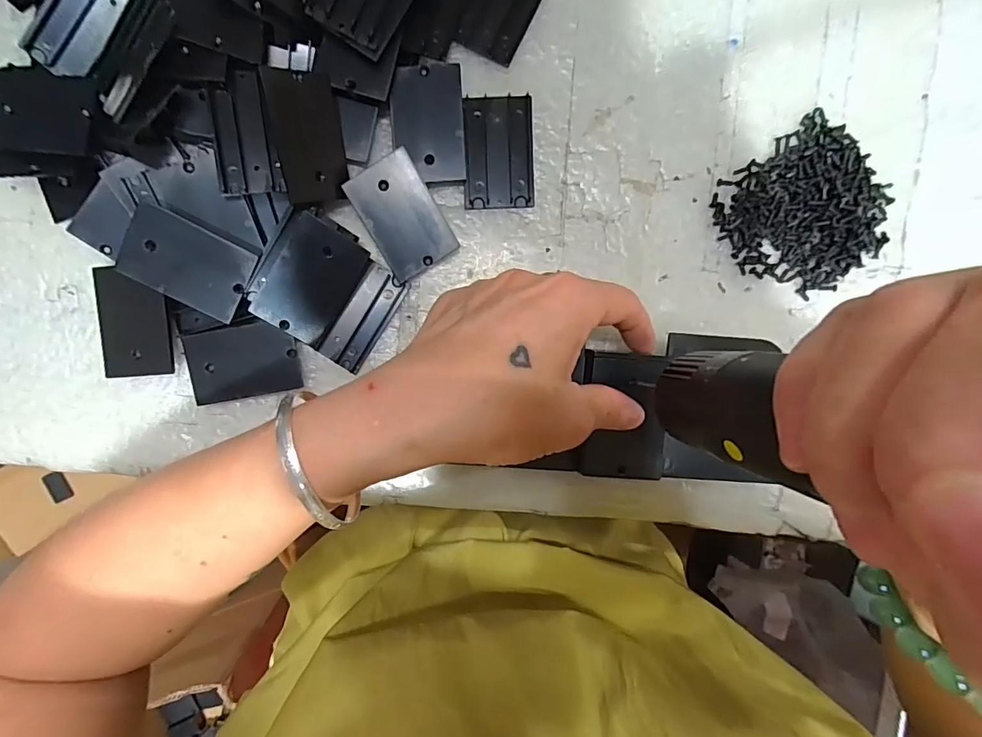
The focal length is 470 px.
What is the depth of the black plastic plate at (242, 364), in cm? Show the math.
Edge pixels: (189, 373), (297, 351)
Real span ≈ 5.6 cm
Span in the image = √((297 - 189)² + (373 - 351)²) = 110 px
Distance = focal length · real span / span in the image = 470 · 5.6 / 110 = 23.9 cm
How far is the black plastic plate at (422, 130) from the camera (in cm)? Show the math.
Edge pixels: (424, 65), (430, 183)
Real span ≈ 5.9 cm
Span in the image = √((430 - 424)² + (183 - 65)²) = 118 px
Distance = focal length · real span / span in the image = 470 · 5.9 / 118 = 23.5 cm
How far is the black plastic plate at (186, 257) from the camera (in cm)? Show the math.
Edge pixels: (126, 232), (244, 292)
Real span ≈ 6.3 cm
Span in the image = √((244 - 126)² + (292 - 232)²) = 132 px
Distance = focal length · real span / span in the image = 470 · 6.3 / 132 = 22.4 cm
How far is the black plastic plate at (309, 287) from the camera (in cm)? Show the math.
Edge pixels: (334, 223), (274, 325)
Real span ≈ 5.8 cm
Span in the image = √((334 - 274)² + (325 - 223)²) = 118 px
Distance = focal length · real span / span in the image = 470 · 5.8 / 118 = 23.1 cm
